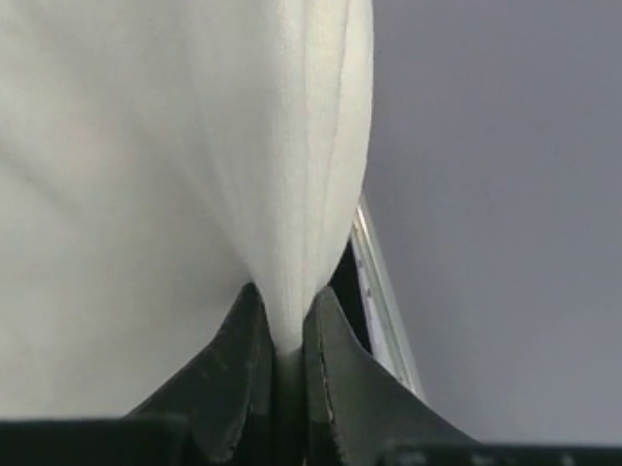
> Tell which is farther away: the surface at (294, 64) or the surface at (109, 257). Reply in plain English.
I'd go with the surface at (109, 257).
> State how much farther from the camera the surface at (567, 162) is than the surface at (217, 120). A rough figure will do. Reply in plain English.
0.25 m.
> in the picture how much farther away the surface at (438, 31) is than the surface at (130, 116)
A rough figure will do. Reply in plain English.
Around 0.29 m deeper.
